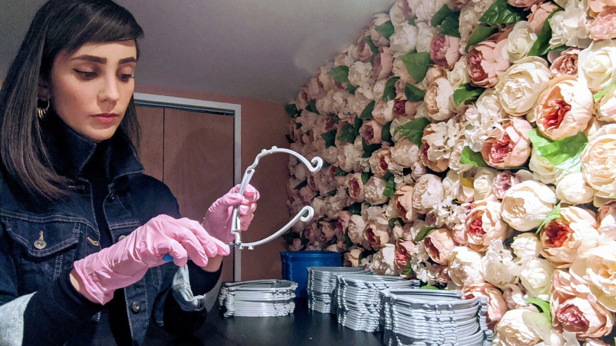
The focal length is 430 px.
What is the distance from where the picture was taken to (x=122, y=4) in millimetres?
1222

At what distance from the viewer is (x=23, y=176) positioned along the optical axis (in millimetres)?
809

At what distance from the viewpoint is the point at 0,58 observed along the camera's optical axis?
1.36 metres

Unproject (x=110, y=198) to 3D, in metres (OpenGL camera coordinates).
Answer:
(-0.44, -0.06, -0.95)

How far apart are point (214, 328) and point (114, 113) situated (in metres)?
0.63

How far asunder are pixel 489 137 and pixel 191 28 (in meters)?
0.97

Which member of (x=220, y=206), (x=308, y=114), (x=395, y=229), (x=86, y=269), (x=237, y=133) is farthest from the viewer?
(x=308, y=114)

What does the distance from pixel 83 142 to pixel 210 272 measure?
0.40m

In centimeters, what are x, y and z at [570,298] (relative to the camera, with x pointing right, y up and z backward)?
(46, -22, -75)

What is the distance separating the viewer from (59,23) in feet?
2.83

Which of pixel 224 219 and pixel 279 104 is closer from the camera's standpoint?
pixel 224 219

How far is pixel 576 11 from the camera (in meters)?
0.78

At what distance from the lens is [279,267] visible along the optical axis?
5.85 ft

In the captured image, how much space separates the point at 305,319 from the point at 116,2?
1.06 m

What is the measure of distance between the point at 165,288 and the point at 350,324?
491 millimetres

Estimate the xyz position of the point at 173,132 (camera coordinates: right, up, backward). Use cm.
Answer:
(-44, 13, -139)

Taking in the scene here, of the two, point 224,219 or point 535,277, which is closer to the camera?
point 535,277

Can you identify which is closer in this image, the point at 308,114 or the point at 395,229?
the point at 395,229

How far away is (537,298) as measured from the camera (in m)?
0.83

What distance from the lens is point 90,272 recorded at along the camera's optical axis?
0.72 m

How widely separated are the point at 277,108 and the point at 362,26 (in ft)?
1.92

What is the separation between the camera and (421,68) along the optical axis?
1.18 meters

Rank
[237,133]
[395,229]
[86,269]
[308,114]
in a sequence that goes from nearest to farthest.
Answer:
[86,269] < [395,229] < [237,133] < [308,114]
